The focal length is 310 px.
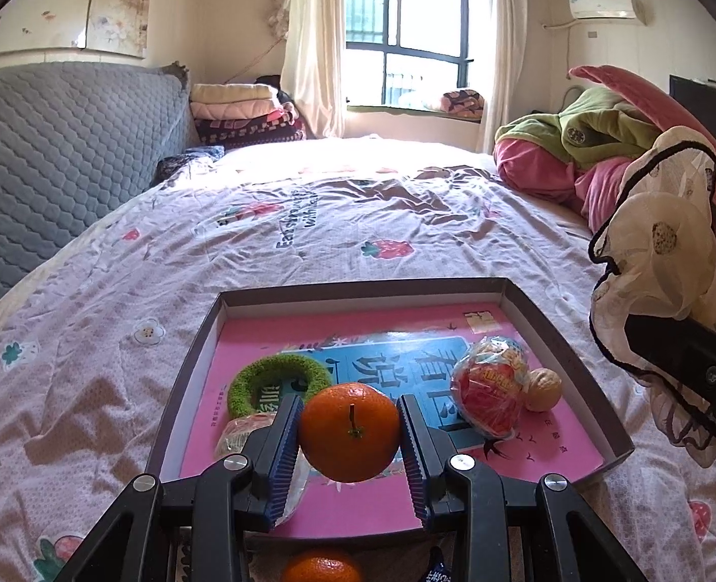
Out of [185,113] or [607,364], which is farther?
[185,113]

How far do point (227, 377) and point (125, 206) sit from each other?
74.0cm

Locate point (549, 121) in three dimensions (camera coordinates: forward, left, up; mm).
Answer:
(777, -620, 571)

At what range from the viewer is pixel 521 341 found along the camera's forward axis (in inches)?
10.41

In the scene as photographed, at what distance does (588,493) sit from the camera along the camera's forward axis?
13.5 cm

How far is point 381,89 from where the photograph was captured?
2.866 m

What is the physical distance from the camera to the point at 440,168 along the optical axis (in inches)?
32.81

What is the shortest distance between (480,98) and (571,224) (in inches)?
99.67

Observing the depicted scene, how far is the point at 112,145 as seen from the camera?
0.711 m

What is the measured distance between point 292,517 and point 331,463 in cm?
8.5

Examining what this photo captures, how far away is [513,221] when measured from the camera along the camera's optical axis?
547mm

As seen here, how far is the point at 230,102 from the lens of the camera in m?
1.441

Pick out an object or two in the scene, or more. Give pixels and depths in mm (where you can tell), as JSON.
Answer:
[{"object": "wrapped snack", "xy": [243, 431]}, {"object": "pink patterned bedspread", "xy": [103, 339], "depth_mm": 242}, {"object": "red wrapped ball", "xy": [493, 387], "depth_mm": 172}, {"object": "grey tray", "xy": [554, 349], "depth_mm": 232}, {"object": "green ring", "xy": [277, 374]}, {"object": "walnut", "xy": [543, 390], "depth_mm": 184}]

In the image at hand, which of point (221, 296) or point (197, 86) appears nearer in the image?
point (221, 296)

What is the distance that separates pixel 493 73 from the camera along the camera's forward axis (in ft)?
7.130

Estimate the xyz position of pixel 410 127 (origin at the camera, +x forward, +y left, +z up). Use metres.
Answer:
(2.533, -0.471, 1.480)

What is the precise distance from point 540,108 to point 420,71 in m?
1.345
